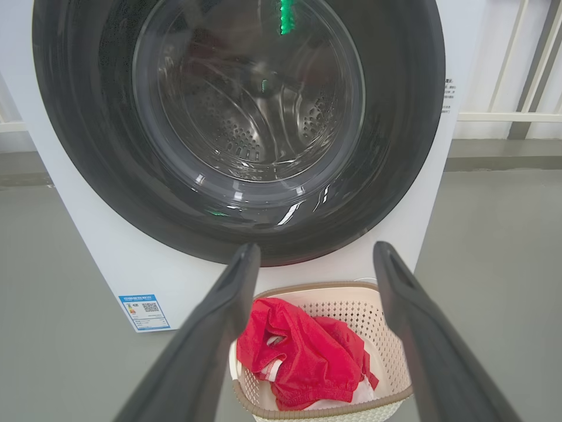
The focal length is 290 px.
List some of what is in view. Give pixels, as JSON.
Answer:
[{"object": "perforated steel drum", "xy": [245, 135]}]

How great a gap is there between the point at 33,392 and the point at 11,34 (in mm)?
616

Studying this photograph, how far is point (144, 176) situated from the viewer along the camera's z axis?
1.303 ft

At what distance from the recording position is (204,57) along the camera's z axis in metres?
0.362

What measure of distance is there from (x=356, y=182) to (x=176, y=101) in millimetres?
268

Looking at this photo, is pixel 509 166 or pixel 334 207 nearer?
pixel 334 207

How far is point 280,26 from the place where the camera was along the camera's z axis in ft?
1.063

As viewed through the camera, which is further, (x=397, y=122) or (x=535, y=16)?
(x=535, y=16)

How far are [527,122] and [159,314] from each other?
66.73 inches

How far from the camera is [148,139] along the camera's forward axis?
397 mm

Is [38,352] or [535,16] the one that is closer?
[38,352]

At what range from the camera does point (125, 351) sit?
0.622 metres

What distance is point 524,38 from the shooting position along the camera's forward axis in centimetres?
105.3

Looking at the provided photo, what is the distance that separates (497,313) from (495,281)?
0.343 feet

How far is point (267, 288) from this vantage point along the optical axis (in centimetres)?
55.3

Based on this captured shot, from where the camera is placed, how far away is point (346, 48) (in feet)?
1.065

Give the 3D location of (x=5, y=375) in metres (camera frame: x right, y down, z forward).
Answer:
(-0.550, 0.328, 0.605)

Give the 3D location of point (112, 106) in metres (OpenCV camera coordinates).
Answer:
(-0.200, -0.125, 0.357)
